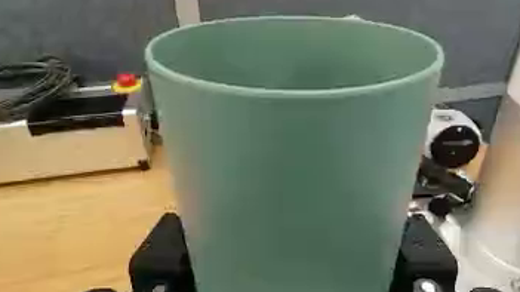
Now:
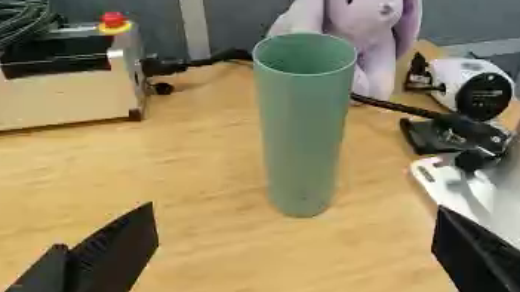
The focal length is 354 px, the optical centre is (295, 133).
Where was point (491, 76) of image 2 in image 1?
[459, 128]
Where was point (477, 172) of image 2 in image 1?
[448, 217]
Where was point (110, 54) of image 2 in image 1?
[124, 112]
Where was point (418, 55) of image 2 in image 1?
hidden
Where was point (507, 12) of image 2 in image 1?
[482, 61]
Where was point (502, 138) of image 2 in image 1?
[468, 186]
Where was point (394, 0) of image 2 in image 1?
hidden
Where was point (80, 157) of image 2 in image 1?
[95, 205]
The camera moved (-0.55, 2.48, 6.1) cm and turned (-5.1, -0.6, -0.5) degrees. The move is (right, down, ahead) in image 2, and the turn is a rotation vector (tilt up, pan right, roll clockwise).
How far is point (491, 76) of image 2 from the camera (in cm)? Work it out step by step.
Same point in image 1: (459, 128)
Lens distortion: small
Without the rotation = (459, 128) rotated by (5.1, 0.6, 0.5) degrees = (465, 98)
Shift in x = 465 - 491 = -26 px
Pixels from centre = 465 - 295 = 170 px
Depth = (focal length * move right - pixels from centre * move ahead) / shift = (354 * (-0.55) - 170 * 6.1) / (-26) = (-194.7 - 1037) / (-26) = -1231.7 / (-26) = 47.4 cm
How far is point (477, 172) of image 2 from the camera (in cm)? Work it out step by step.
Same point in image 1: (448, 217)
Lens distortion: small
Without the rotation = (448, 217) rotated by (5.1, 0.6, 0.5) degrees = (449, 186)
Shift in x = 449 - 477 = -28 px
Pixels from centre = 449 - 295 = 154 px
Depth = (focal length * move right - pixels from centre * move ahead) / shift = (354 * (-0.55) - 154 * 6.1) / (-28) = (-194.7 - 939.4) / (-28) = -1134.1 / (-28) = 40.5 cm
